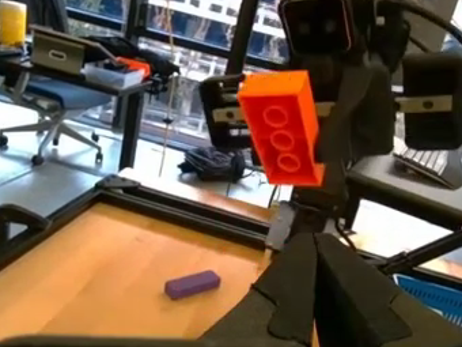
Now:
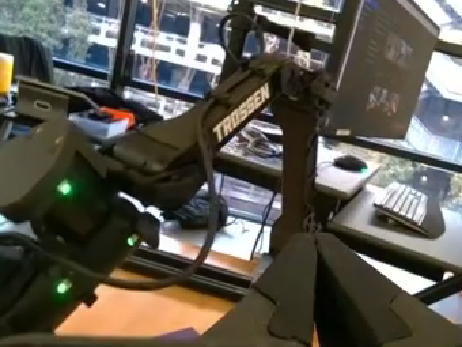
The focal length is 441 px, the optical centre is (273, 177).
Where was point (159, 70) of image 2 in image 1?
[174, 20]
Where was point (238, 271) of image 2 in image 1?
[257, 218]
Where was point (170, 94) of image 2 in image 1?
[186, 44]
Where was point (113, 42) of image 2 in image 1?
out of view
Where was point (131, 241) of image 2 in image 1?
moved
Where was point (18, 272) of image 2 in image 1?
moved
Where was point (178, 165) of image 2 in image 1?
moved
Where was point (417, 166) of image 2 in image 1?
hidden
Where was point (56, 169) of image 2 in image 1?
moved
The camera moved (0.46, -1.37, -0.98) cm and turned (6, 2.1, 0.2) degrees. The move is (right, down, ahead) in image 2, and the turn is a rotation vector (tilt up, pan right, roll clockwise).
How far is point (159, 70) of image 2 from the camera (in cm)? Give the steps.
In image 1: (174, 20)
Lens distortion: small
Corrected for the turn = (174, 20) rotated by (-6, -2.1, -0.2) degrees = (160, 70)
Disparity in x = 160 − 159 = 1 px, too small to triangulate
Estimated depth ≈ 352.7 cm
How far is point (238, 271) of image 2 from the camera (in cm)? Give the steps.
In image 1: (257, 218)
Lens distortion: small
Corrected for the turn = (257, 218) rotated by (-6, -2.1, -0.2) degrees = (241, 265)
Disparity in y = 265 − 271 = -6 px, too small to triangulate
Estimated depth ≈ 85.0 cm
